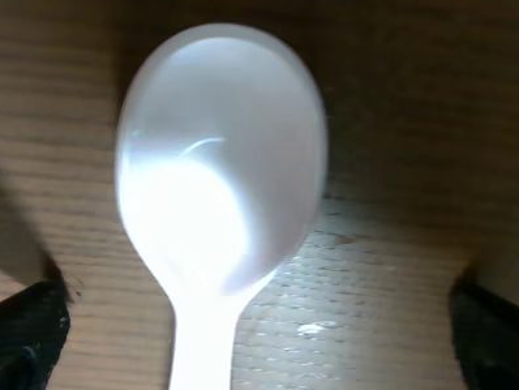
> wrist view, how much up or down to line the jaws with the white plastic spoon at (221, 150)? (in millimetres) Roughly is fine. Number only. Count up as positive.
43
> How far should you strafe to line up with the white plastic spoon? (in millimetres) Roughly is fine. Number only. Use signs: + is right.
-4
